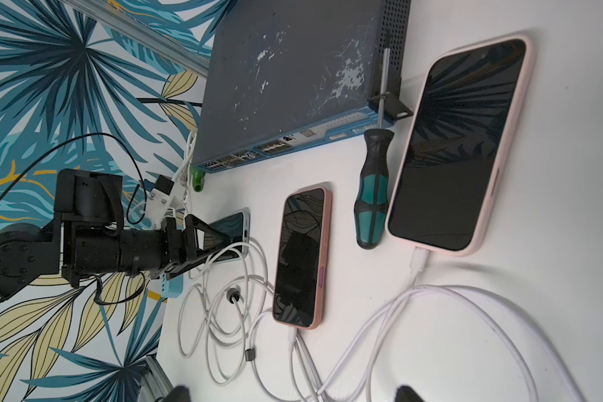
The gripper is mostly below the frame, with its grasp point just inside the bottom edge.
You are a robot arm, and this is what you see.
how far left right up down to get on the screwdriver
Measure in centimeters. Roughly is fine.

right 7 and up 0

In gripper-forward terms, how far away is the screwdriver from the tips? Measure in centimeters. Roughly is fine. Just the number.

18

